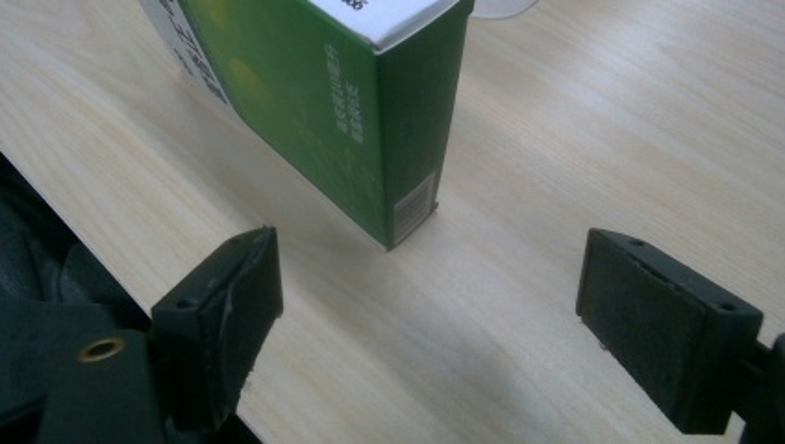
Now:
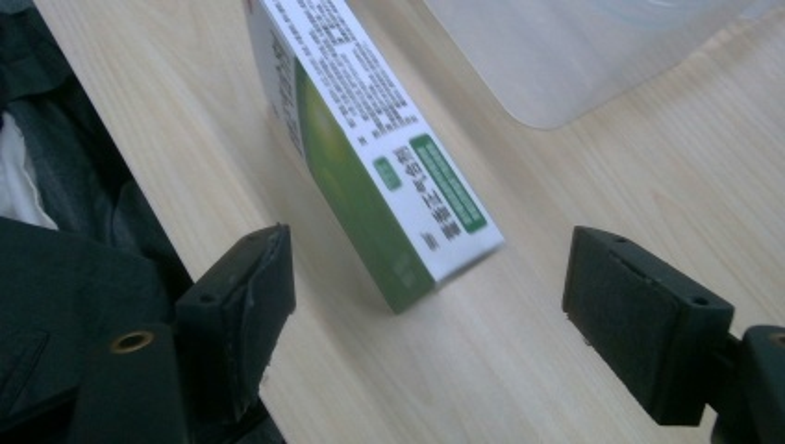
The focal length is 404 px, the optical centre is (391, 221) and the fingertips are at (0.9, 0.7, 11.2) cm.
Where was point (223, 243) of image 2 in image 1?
[149, 224]
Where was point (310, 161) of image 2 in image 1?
[239, 110]
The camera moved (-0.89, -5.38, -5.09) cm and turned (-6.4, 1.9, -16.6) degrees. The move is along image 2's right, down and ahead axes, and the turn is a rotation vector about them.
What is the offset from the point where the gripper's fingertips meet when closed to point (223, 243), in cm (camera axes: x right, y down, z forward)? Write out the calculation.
Same point in image 1: (149, 224)
Lens distortion: small
With the camera's turn undone = (149, 224) rotated by (6.4, -1.9, 16.6) degrees = (143, 105)
Parallax in y = 105 - 243 = -138 px
Pixels from centre = 105 - 221 = -116 px
Depth = (focal length × move down - pixels from centre × move ahead) / parallax = (404 × (-5.38) - (-116) × (-5.09)) / (-138) = (-2173.52 - 590.44) / (-138) = -2763.96 / (-138) = 20.0 cm
Right of the camera = (x - centre x) × depth / focal length = (223 - 391) × 20.0 / 404 = -8.3 cm
Down from the camera = (y - centre y) × depth / focal length = (243 - 221) × 20.0 / 404 = 1.1 cm
Offset = (right, down, depth) - fingertips = (-8.3, 1.1, 20.0) - (0.9, 0.7, 11.2) = (-9.2, 0.4, 8.8) cm
Between the fingers? no
